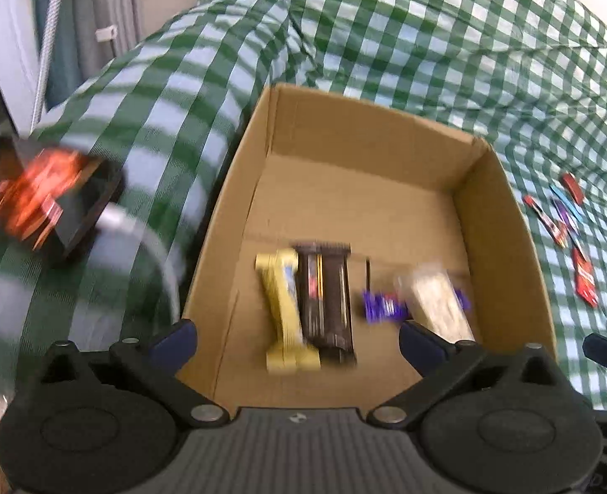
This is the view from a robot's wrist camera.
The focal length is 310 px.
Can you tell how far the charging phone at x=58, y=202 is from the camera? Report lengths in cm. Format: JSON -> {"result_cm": 13.7}
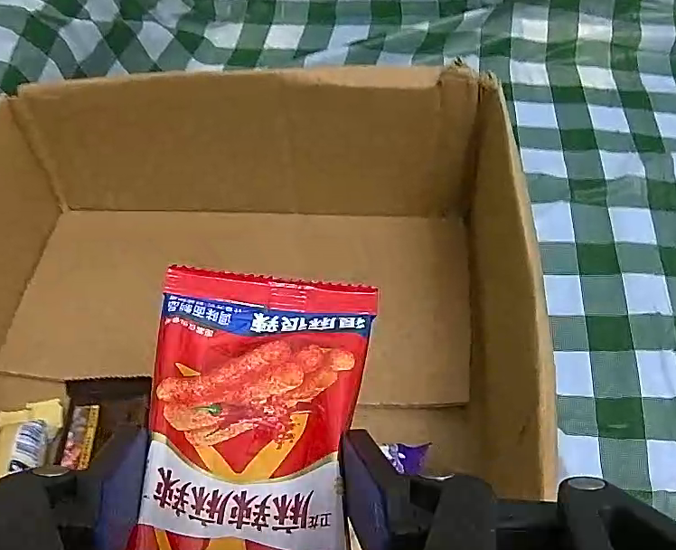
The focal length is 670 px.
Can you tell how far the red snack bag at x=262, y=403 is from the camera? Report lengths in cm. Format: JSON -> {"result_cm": 15.1}
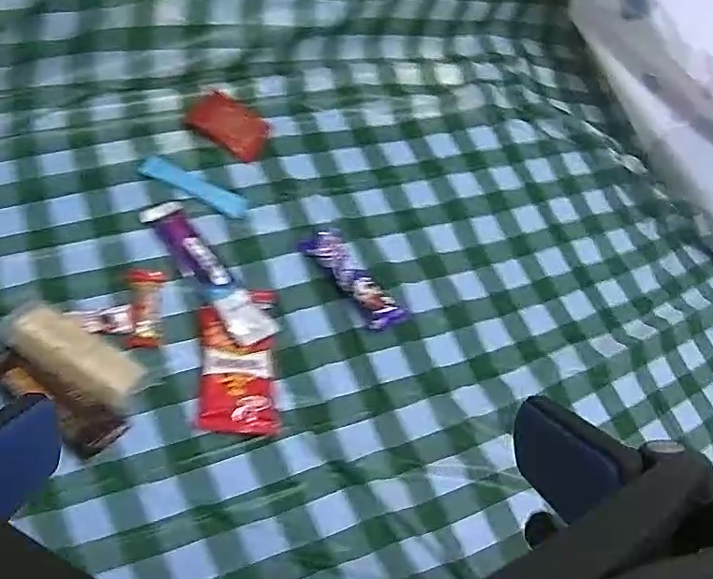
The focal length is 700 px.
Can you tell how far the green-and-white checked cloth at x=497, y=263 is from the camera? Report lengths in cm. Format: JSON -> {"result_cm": 72.5}
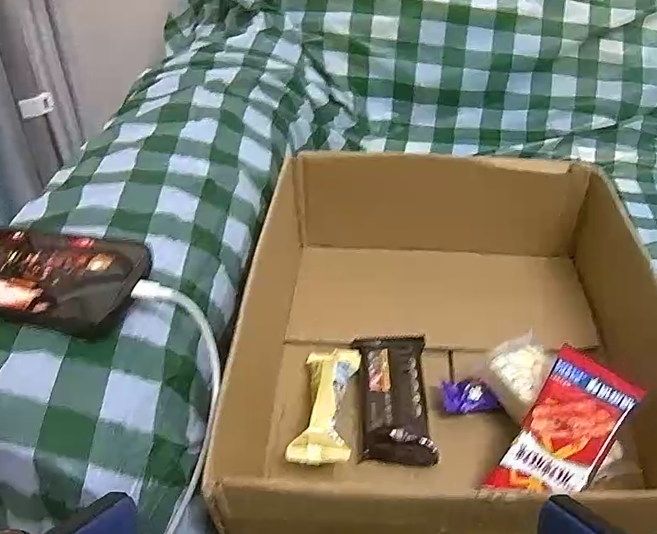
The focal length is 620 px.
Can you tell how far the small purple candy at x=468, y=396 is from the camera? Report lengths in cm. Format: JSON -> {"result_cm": 41.6}
